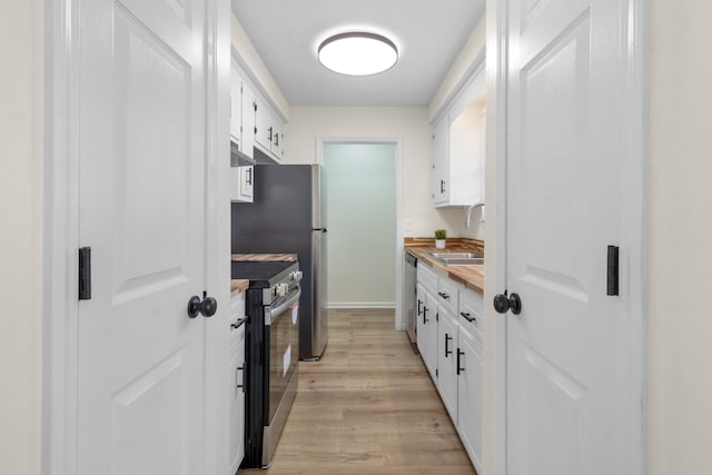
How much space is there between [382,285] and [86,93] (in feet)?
15.3

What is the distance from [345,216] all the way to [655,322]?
4.59 meters

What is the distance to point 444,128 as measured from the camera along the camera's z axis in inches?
138

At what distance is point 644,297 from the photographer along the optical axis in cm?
63

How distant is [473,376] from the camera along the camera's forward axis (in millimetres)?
1633

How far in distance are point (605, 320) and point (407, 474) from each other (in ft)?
4.49

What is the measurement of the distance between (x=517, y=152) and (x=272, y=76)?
269 cm

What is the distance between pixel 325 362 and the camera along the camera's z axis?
3078mm

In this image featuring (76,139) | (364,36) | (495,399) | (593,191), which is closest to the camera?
(76,139)

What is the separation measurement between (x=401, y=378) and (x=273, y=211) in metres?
1.61

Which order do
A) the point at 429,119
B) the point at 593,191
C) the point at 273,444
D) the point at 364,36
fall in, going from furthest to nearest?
the point at 429,119 > the point at 364,36 > the point at 273,444 > the point at 593,191

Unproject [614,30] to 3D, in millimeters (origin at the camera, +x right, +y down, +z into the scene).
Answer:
(473, -378, 676)

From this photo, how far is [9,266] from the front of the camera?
1.77ft

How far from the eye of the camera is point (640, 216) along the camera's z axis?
63 centimetres

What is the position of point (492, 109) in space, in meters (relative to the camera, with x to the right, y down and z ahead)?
(0.46, -0.43, 1.25)

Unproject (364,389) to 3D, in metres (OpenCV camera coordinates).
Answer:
(0.06, 1.06, 2.56)

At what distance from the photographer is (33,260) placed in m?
0.55

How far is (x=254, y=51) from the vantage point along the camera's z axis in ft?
8.84

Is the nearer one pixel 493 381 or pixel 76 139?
pixel 76 139

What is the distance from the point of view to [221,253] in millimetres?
1183

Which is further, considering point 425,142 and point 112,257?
point 425,142

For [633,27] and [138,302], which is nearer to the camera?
[633,27]

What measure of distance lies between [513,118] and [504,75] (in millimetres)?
167
